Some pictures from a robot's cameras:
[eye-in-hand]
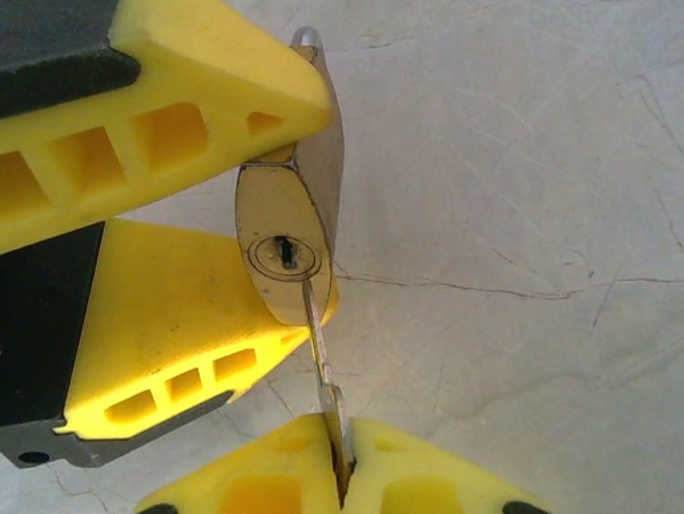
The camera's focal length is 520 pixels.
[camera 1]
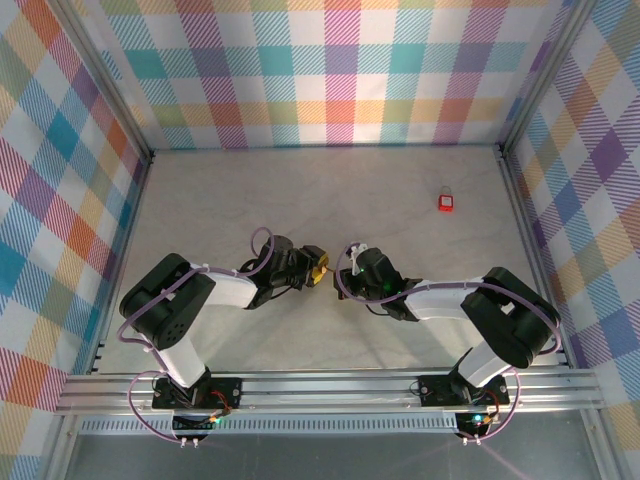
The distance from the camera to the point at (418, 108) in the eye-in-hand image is 160 millimeters.
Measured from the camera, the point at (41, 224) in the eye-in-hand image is 73 millimeters away.
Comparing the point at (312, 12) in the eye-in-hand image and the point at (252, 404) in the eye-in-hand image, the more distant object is the point at (312, 12) in the eye-in-hand image.
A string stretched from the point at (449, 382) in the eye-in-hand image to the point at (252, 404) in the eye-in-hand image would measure 61 millimeters.
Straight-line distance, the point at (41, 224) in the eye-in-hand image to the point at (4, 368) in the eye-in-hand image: 49 millimeters.
